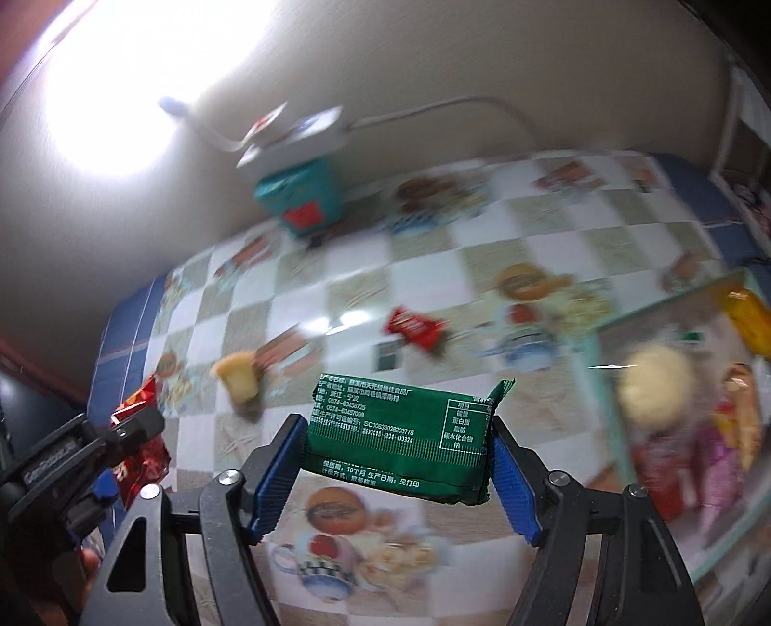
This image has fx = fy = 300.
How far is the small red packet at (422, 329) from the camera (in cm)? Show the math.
True size ≈ 4.3 cm
Opposite edges: (390, 317), (441, 337)
Apparent size = √((441 - 390)² + (337 - 317)²) = 55 px
Depth = focal length × true size / apparent size = 300 × 4.3 / 55 = 23.5 cm
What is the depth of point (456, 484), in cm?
9.3
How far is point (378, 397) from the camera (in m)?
0.11
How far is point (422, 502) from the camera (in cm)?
18.4
